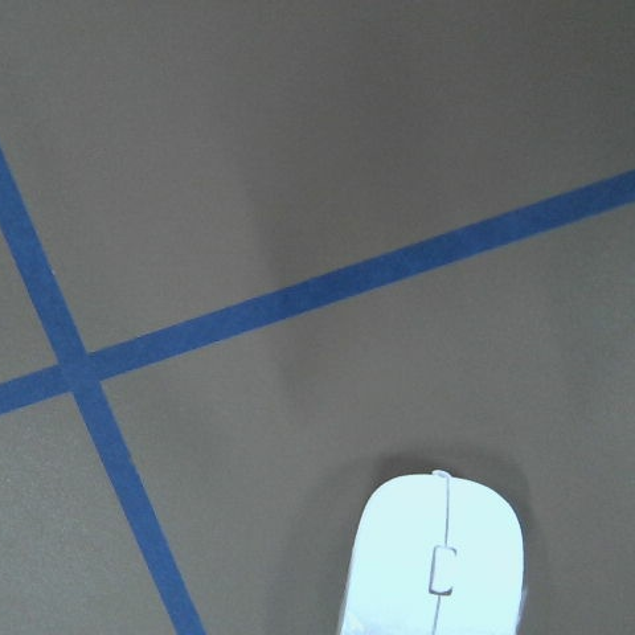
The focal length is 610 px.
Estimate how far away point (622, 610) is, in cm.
22.8
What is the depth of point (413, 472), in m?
0.21
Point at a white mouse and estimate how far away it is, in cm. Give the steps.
Pixel: (438, 558)
Edge pixels: (352, 552), (523, 552)
Size in pixels = 523 - 352 = 171 px
Actual size ≈ 5.4 cm
Distance = focal length × actual size / size in pixels = 610 × 5.4 / 171 = 19.3 cm
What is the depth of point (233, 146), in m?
0.19
